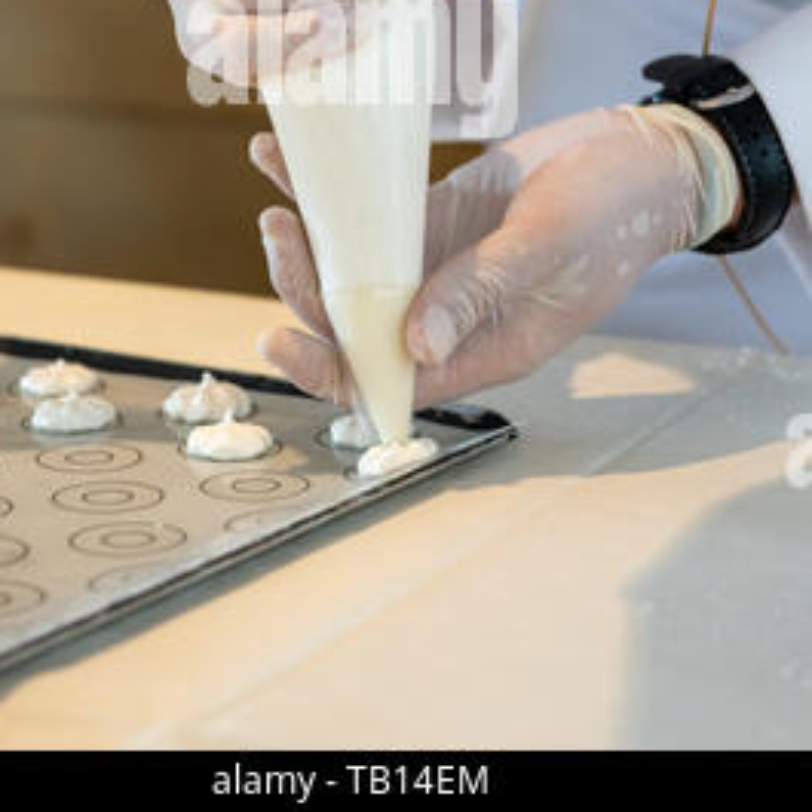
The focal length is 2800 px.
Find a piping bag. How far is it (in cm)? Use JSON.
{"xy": [366, 185], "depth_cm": 99.0}
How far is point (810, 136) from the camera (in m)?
1.062
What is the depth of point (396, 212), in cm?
99.5
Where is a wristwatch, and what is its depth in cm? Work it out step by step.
Position in the image: (739, 139)
Opposite edges: (690, 56), (773, 231)
Size in pixels = sqrt((773 - 690)^2 + (231 - 56)^2) = 194 px
Real size: about 7.4 cm
Distance from the camera = focal length * real size / size in pixels = 2800 * 7.4 / 194 = 106.8 cm
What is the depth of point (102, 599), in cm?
82.8
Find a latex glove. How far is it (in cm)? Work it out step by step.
Position in the image: (522, 243)
Opposite edges: (265, 353), (730, 157)
Size in pixels = sqrt((730 - 265)^2 + (353 - 157)^2) = 505 px
Real size: about 18.5 cm
Distance from the camera = focal length * real size / size in pixels = 2800 * 18.5 / 505 = 102.6 cm
